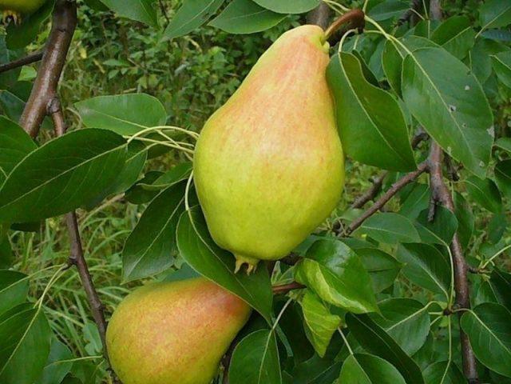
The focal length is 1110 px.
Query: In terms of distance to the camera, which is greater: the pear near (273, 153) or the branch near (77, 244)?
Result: branch
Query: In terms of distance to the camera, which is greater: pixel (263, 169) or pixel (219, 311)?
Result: pixel (219, 311)
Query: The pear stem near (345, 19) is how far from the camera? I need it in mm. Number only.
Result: 510
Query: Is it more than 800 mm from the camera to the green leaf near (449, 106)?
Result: nope
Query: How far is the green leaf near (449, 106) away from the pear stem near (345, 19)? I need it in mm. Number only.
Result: 62
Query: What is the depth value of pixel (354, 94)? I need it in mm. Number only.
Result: 478
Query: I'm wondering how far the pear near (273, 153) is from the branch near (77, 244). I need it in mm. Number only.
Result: 160
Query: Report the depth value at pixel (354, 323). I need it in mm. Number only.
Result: 540
